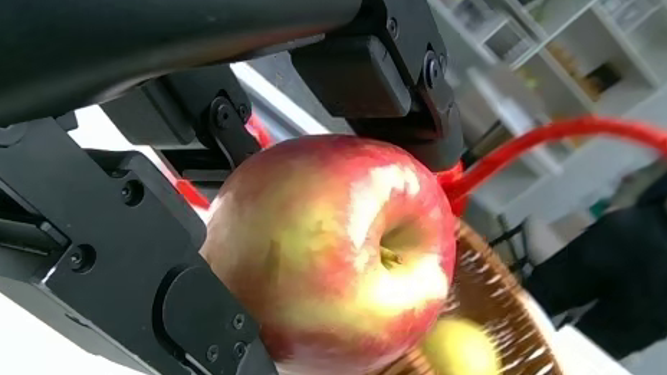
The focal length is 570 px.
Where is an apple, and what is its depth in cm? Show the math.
Location: (331, 227)
Edge pixels: (271, 146), (409, 348)
Span in pixels = sqrt((409 - 271)^2 + (348 - 146)^2) = 245 px
True span ≈ 6.1 cm
Depth = focal length * true span / span in pixels = 570 * 6.1 / 245 = 14.2 cm
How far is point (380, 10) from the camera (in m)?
0.117
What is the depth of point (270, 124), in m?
0.514
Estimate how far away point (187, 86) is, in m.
0.149
